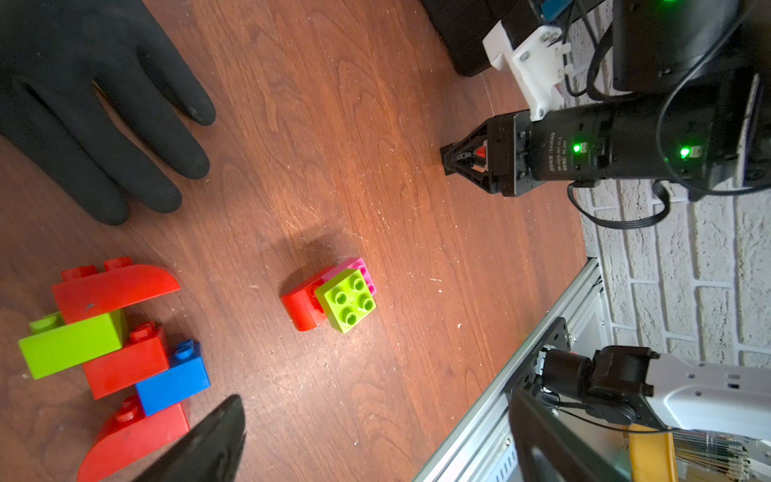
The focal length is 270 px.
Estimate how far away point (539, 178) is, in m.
0.251
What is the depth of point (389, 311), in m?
0.284
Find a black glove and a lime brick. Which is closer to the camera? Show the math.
Black glove: at (73, 45), depth ≈ 13.9 cm
Lime brick: at (343, 297), depth ≈ 18.7 cm
Comparison: 13.9 < 18.7
Closer: black glove
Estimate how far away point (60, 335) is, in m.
0.130
